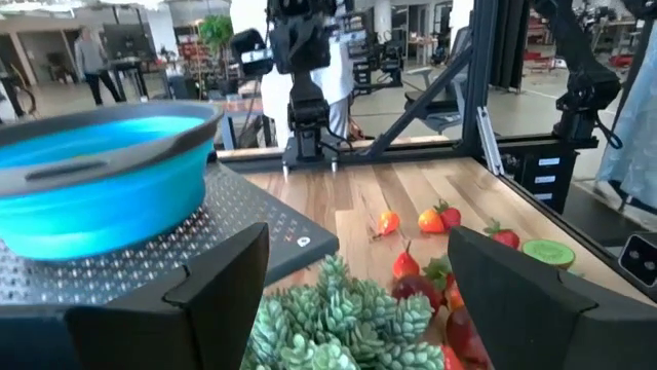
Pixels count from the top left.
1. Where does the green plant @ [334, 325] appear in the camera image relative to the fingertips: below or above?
Below.
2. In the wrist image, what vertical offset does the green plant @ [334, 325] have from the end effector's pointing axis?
Down: 6.6 cm.
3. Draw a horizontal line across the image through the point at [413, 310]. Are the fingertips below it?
No.
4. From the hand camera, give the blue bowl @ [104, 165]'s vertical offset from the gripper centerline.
Up: 0.7 cm.
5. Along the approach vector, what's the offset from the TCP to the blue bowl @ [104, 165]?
About 7.1 cm.
